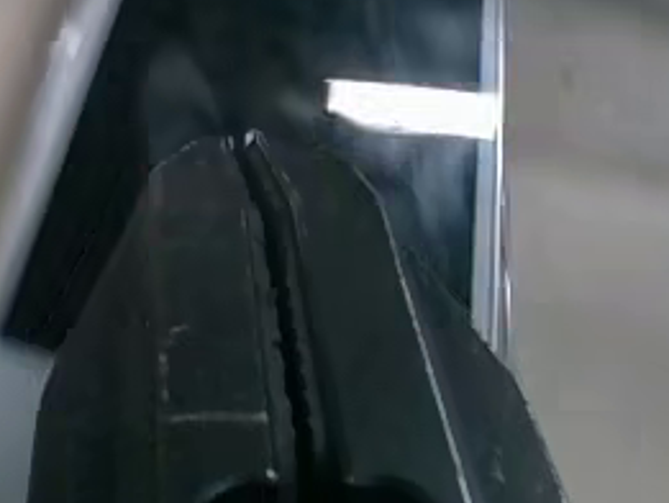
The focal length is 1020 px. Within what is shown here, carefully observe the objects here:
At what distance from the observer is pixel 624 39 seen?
18.0cm

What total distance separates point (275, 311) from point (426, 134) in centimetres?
8.3

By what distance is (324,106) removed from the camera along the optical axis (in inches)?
5.67

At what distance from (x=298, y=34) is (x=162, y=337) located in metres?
0.09

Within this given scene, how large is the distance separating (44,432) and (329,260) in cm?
2.2

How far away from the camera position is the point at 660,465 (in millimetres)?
132

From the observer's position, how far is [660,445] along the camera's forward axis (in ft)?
0.44

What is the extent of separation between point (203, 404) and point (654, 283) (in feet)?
0.34

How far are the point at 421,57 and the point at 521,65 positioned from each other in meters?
0.02

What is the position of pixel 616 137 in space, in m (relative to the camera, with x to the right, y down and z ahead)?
(0.043, -0.018, 0.165)

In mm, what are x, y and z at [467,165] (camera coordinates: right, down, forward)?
(18, -12, 147)

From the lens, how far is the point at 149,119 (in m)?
0.13

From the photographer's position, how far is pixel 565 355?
13.7cm

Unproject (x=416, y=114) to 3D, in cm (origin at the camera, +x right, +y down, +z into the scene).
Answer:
(1.2, -2.0, 14.9)

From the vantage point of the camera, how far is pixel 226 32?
5.77 inches

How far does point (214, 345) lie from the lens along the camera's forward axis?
65mm

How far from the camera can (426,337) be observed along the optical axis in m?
0.07
